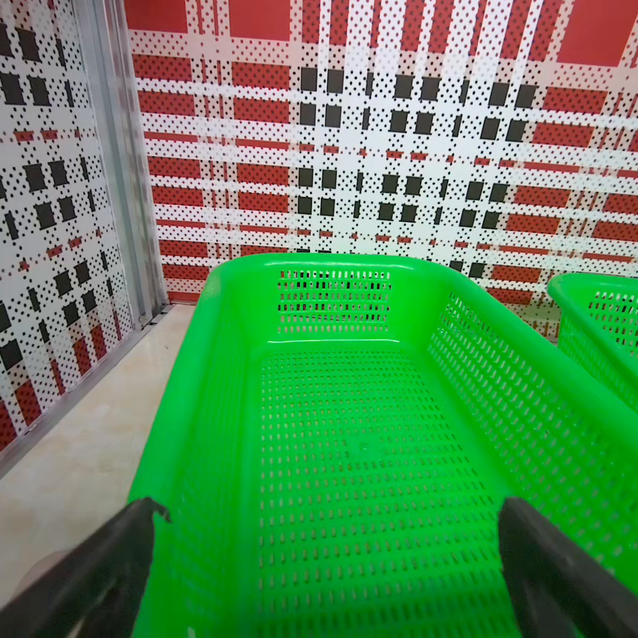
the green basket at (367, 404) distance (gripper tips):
0.251 m
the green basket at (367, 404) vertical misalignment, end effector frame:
down 0.137 m
